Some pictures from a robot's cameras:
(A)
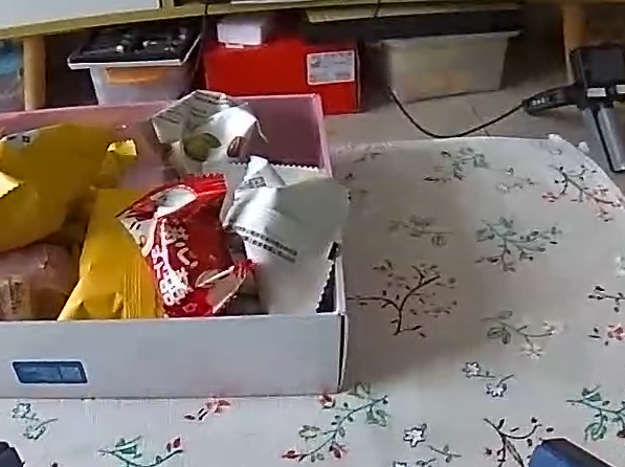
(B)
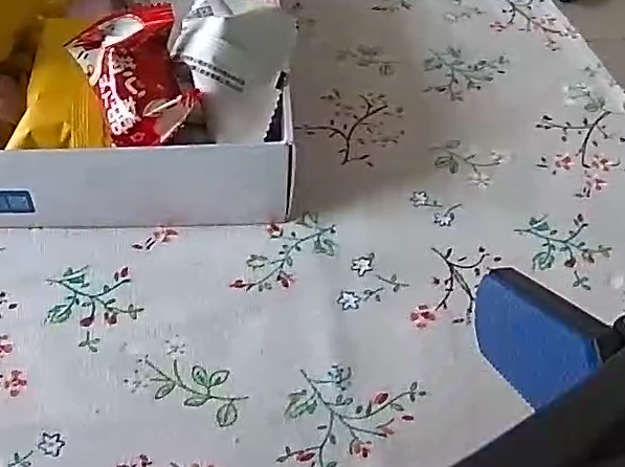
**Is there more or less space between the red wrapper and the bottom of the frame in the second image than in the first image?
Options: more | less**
more

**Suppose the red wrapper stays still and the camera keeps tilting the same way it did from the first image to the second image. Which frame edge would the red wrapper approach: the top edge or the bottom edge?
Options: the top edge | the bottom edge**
the top edge

